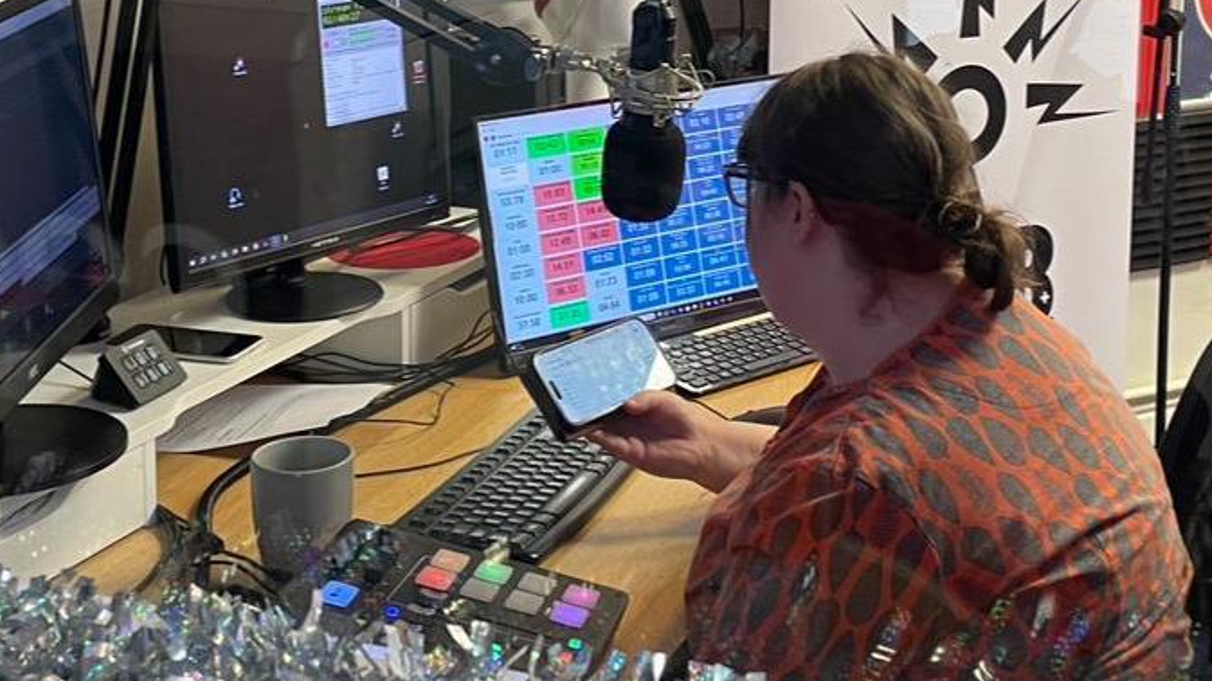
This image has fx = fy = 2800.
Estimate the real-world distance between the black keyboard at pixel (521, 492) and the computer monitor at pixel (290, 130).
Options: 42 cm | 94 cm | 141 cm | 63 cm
63 cm
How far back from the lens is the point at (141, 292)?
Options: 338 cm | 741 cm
338 cm
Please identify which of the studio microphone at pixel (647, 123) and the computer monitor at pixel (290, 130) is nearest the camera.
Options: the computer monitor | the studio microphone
the studio microphone
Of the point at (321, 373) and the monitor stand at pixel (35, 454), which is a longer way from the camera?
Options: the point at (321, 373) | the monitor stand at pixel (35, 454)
the point at (321, 373)
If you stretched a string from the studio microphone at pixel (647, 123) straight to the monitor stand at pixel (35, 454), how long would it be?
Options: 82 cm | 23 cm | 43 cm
82 cm
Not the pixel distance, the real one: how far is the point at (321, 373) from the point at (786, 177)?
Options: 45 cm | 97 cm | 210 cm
97 cm
